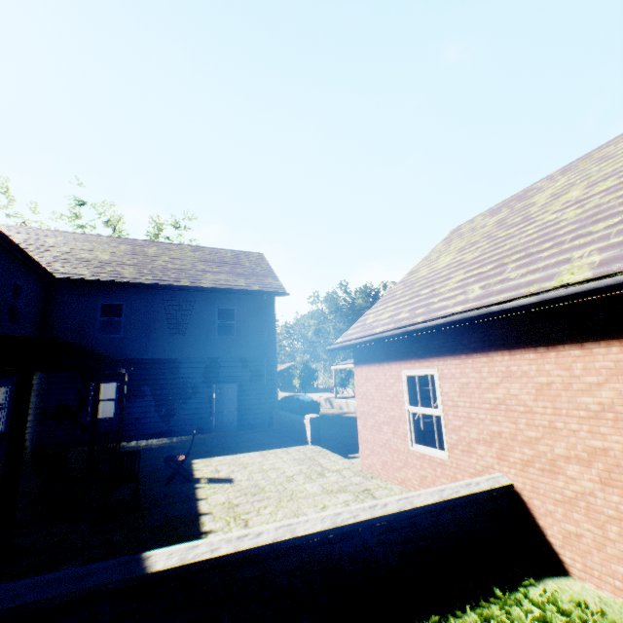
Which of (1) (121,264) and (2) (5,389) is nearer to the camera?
(2) (5,389)

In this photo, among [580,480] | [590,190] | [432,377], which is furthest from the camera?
[432,377]

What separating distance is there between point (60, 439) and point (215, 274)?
986 centimetres

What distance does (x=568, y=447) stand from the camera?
3.83 meters

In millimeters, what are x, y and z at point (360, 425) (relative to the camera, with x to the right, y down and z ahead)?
(1296, 3015, 8211)

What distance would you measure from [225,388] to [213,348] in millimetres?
2025

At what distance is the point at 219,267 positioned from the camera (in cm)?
1841

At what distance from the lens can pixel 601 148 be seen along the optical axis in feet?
25.3

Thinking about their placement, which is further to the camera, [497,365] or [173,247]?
[173,247]

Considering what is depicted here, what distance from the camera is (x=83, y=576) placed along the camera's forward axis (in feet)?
8.50

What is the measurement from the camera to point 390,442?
23.0ft

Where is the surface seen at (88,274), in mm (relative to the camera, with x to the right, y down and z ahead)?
(-10108, -1696, 14094)

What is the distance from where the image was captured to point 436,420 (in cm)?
927

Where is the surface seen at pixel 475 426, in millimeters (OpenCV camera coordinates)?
(2649, 1863, 5031)

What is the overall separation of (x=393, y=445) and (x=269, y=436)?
7434 millimetres

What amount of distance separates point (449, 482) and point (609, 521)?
2321mm

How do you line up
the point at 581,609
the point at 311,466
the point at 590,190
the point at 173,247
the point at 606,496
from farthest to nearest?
the point at 173,247 → the point at 311,466 → the point at 590,190 → the point at 606,496 → the point at 581,609

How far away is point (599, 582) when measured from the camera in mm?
3498

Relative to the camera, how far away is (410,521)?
374cm

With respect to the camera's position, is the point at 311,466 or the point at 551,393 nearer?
the point at 551,393

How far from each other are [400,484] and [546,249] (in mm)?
5295

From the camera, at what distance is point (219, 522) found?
5324mm

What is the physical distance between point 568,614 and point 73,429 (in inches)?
613
